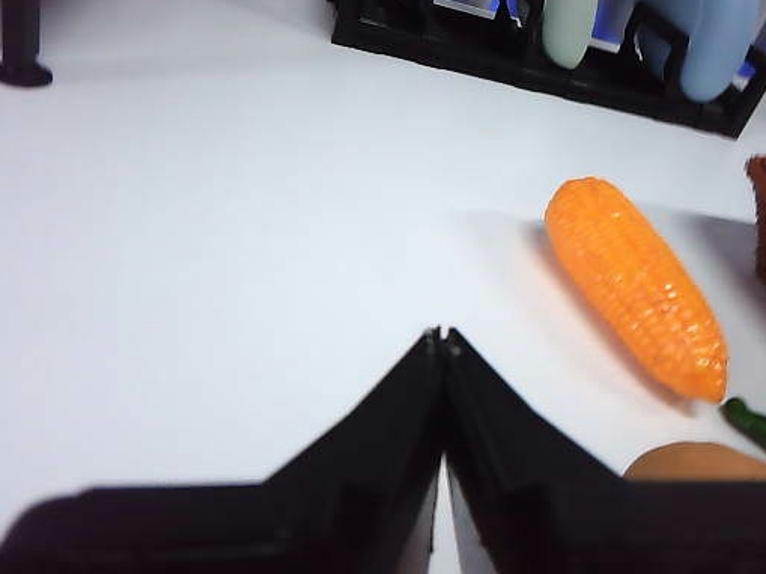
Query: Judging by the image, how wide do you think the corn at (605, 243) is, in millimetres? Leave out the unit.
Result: 44
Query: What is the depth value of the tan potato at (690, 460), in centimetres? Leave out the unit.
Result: 21.5
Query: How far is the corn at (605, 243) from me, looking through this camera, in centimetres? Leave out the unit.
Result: 32.7
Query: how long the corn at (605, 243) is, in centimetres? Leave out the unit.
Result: 12.7
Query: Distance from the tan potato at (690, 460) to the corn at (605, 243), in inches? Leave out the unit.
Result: 5.1
